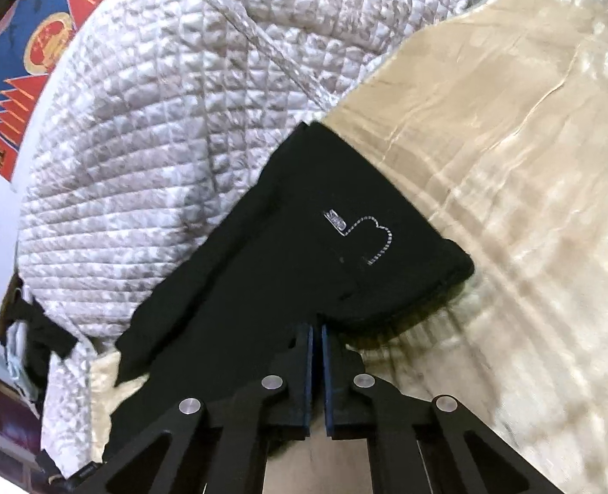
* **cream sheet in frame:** yes
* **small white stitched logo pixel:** column 368, row 236
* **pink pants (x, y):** not in this picture
